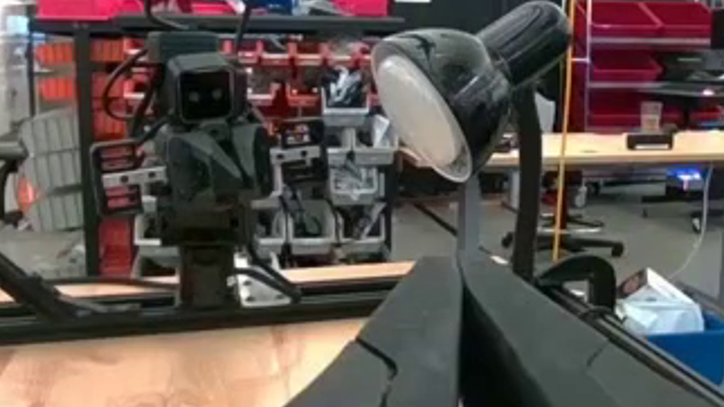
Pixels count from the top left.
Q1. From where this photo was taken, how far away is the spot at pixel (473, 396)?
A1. Somewhere near 0.089m.

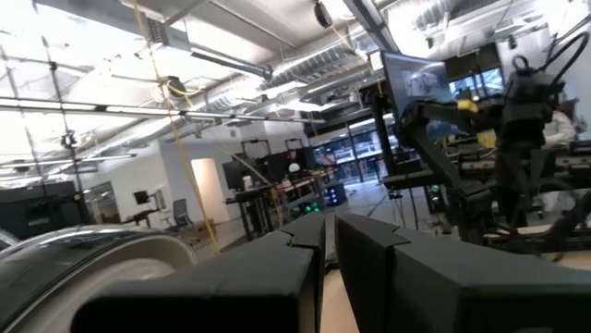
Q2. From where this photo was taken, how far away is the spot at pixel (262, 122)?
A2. Somewhere near 5.580m.

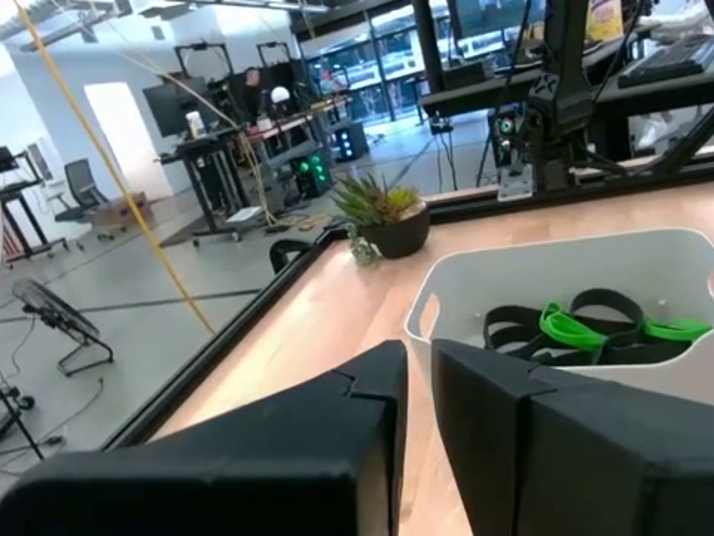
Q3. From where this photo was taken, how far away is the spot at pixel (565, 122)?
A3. Somewhere near 0.638m.

